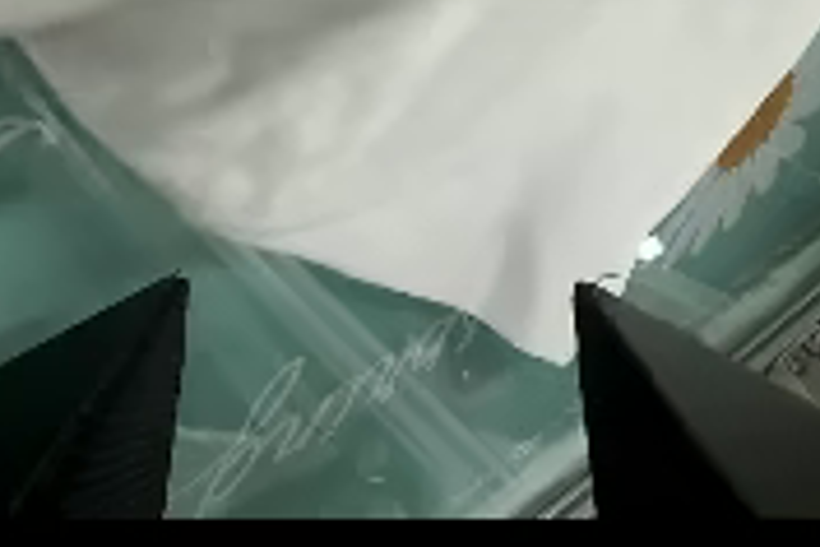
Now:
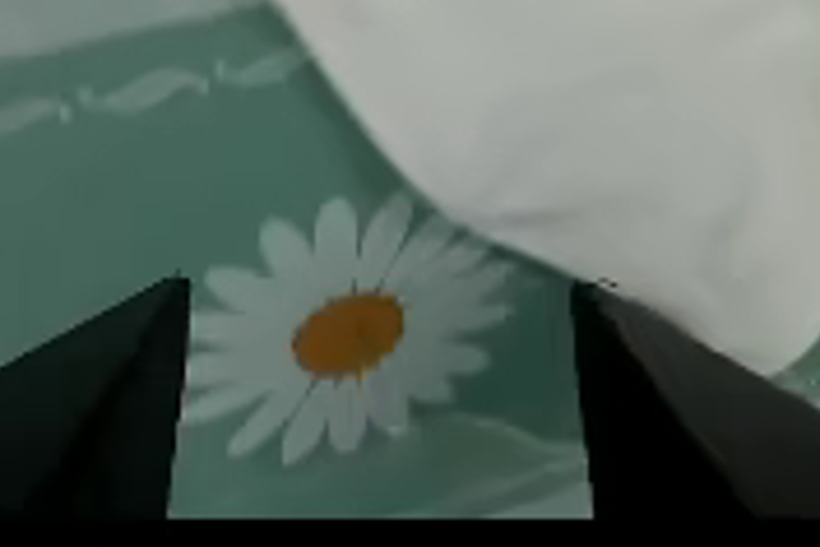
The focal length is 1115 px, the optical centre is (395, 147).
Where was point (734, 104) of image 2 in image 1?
[363, 227]
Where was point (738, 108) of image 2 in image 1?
[370, 230]
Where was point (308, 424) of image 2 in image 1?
out of view
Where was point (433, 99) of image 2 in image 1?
out of view
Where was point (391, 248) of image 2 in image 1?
out of view
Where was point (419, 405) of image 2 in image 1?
out of view
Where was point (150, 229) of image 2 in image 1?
out of view
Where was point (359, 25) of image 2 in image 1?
out of view
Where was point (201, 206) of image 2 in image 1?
out of view
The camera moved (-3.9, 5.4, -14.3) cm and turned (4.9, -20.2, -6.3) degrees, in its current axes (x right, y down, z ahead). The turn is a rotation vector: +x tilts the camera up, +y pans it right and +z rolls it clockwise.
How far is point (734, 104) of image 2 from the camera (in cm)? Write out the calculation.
In image 1: (363, 227)
Lens distortion: small
Corrected for the turn = (363, 227) rotated by (-4.9, 20.2, 6.3) degrees = (755, 350)
Disparity in y = 350 − 104 = 246 px
Pixels from centre = 350 − 147 = 203 px
Depth = (focal length × move down − pixels from centre × move ahead) ÷ disparity = (1115 × 5.4 − 203 × (-14.3)) ÷ 246 = (6021 − (-2902.9)) ÷ 246 = 8923.9 ÷ 246 = 36.3 cm
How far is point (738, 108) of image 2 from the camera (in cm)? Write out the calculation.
In image 1: (370, 230)
Lens distortion: small
Corrected for the turn = (370, 230) rotated by (-4.9, 20.2, 6.3) degrees = (763, 354)
Disparity in y = 354 − 108 = 246 px
Pixels from centre = 354 − 147 = 207 px
Depth = (focal length × move down − pixels from centre × move ahead) ÷ disparity = (1115 × 5.4 − 207 × (-14.3)) ÷ 246 = (6021 − (-2960.1)) ÷ 246 = 8981.1 ÷ 246 = 36.5 cm
